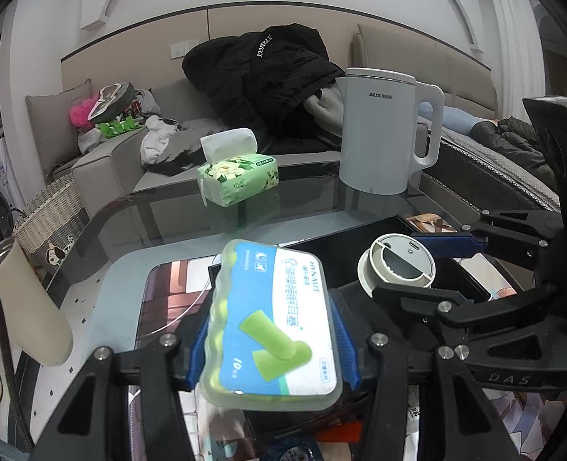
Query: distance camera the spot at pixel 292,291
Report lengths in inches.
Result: 4.0 in
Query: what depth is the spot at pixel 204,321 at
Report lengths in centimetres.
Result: 8.5 cm
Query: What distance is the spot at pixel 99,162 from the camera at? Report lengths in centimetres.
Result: 54.8 cm
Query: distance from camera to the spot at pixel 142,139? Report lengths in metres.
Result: 0.853 m
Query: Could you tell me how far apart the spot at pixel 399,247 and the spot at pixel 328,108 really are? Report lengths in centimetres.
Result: 80.5 cm
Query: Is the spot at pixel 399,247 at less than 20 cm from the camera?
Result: Yes
